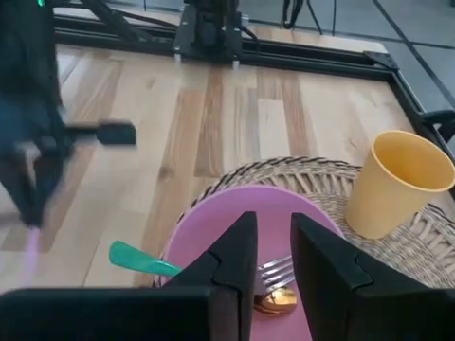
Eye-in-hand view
The physical width of the cup at pixel (409, 173) comes out to 2.8in.
